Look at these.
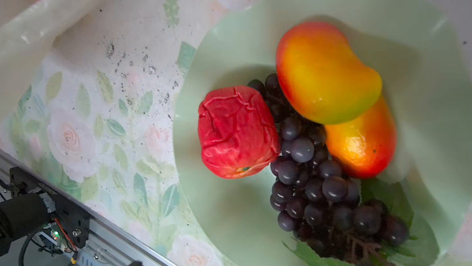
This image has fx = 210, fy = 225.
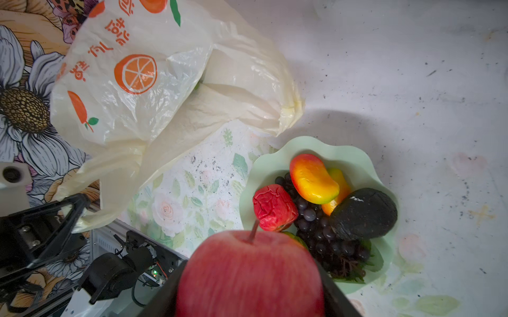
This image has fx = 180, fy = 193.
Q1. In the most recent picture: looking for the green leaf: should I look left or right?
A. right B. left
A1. A. right

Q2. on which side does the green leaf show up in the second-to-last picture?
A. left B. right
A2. B. right

